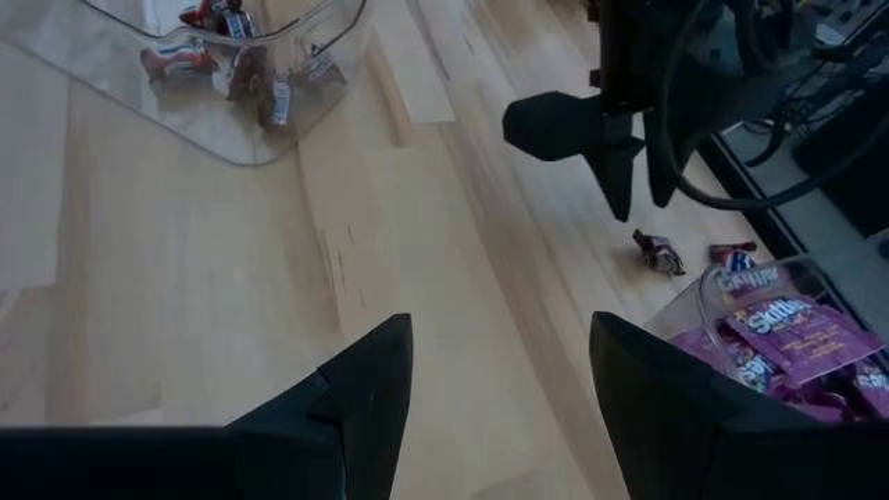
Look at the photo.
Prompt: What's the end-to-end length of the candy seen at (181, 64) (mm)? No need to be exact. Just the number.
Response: 43

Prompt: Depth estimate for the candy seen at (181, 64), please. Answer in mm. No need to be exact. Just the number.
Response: 313

